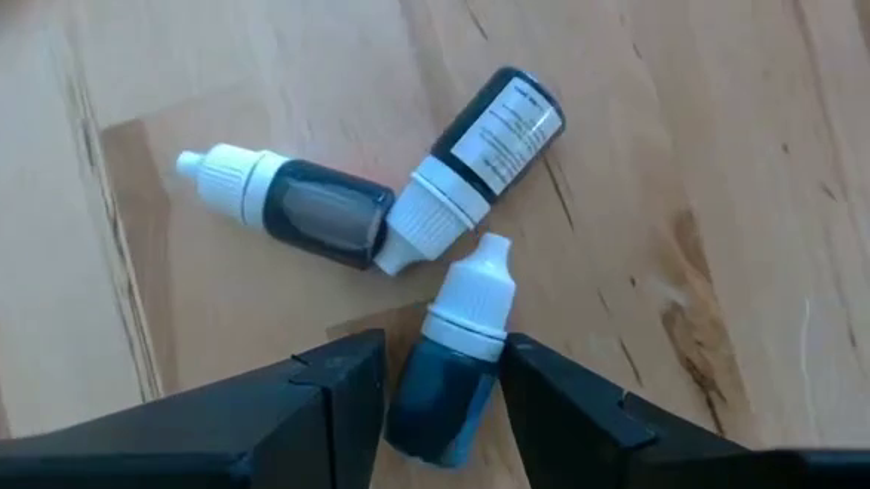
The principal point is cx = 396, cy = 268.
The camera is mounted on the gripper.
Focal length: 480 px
Please determine the vector pointing from the gripper's fingertips to the blue-tipped bottle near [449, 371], with components in meters along the camera axes (x forward, y left, z up).
Answer:
(-0.012, 0.002, -0.002)
